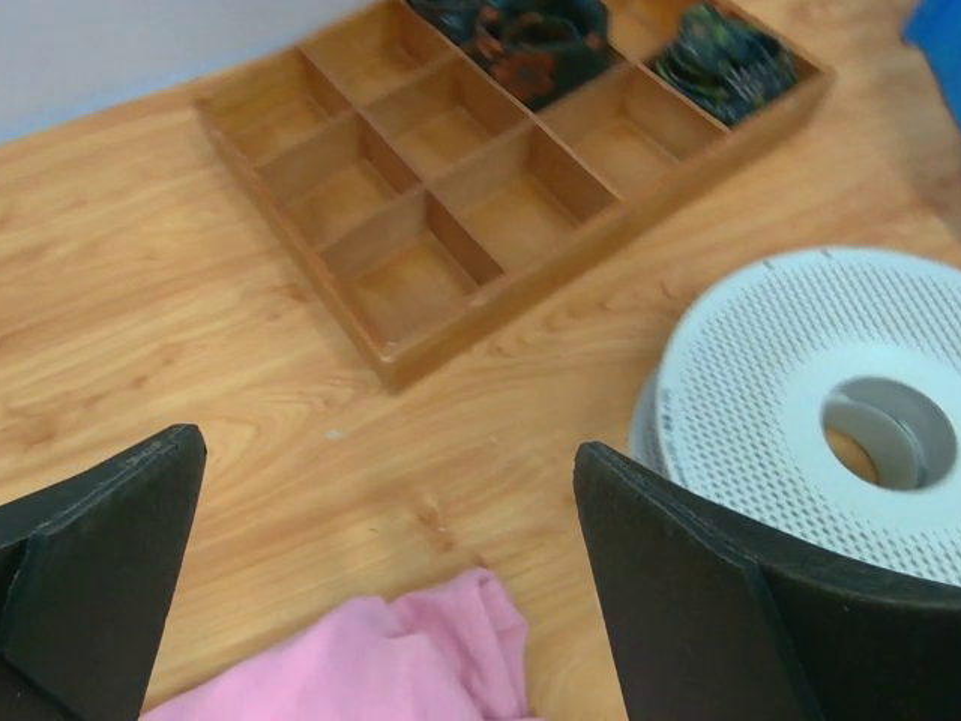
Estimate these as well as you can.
<question>Which half of the frame is the better place to drop a tool that must not touch the grey perforated spool, right or left?</question>
<answer>Left.</answer>
<question>Is a small rightward camera yaw a good way to centre the grey perforated spool?</question>
<answer>Yes.</answer>
